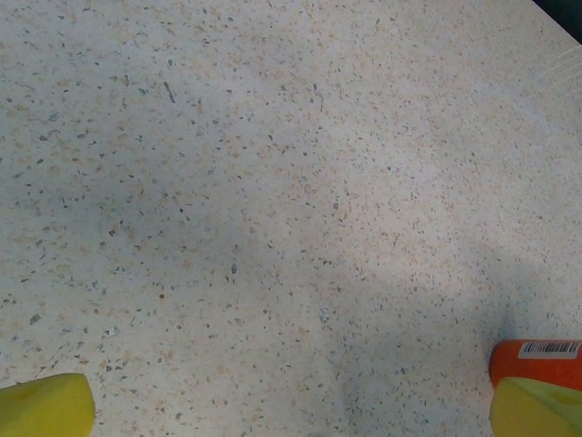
### If a wipe transition reveals the image starting from the right edge, is the gripper revealed before or after the orange bottle near (555,364)?
after

### From which side should air be blown at the orange bottle near (555,364) to move it away from the photo's middle, right or left?
left

